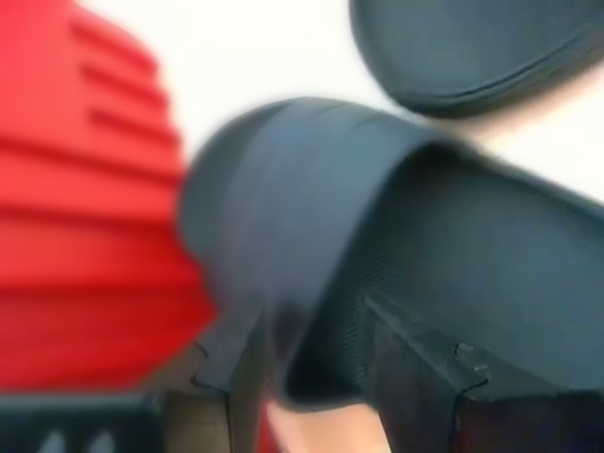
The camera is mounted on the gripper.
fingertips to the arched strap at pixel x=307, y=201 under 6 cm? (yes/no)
Yes
